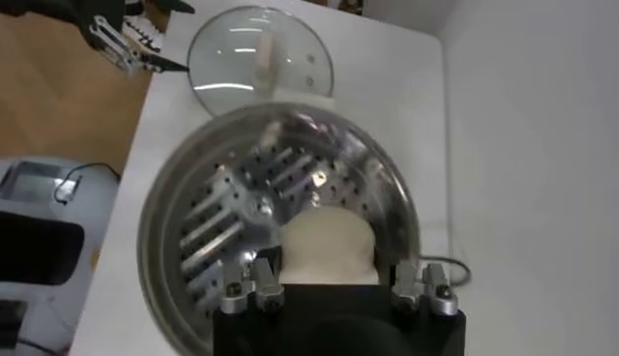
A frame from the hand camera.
Query: Depth to the point at x=37, y=157, please. I need it in centimeters. Answer in a sentence.
Result: The point at x=37, y=157 sits about 102.5 cm away.
Query: Find the distance between the point at x=593, y=86 and the point at x=603, y=260. I need it in centimeters. Tell me briefly.
Result: 21.2 cm
Query: how far is it the point at x=14, y=288 to the point at x=59, y=191
I need it in centimeters. Tell me briefly.
Result: Estimated: 29.6 cm.
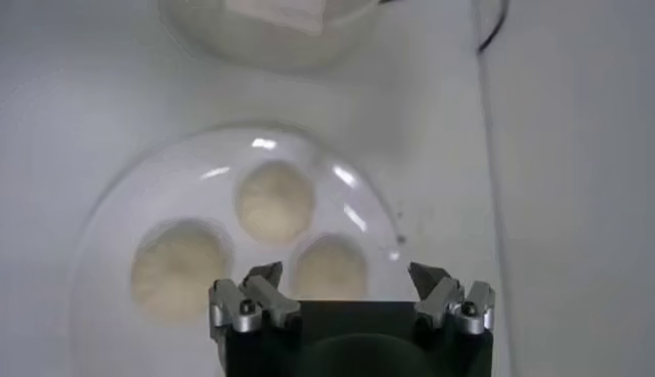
Query: Depth to the point at x=329, y=151, please. I need it in centimeters. Answer in a sentence.
Result: The point at x=329, y=151 sits about 35.5 cm away.
Query: Find the distance between the point at x=252, y=152 and the point at x=123, y=176. I need it in centimeters. Tell me briefly.
Result: 12.6 cm
Query: how far is it the point at x=499, y=38 to the point at x=223, y=199
I need it in centimeters. Tell me briefly.
Result: Estimated: 41.6 cm.
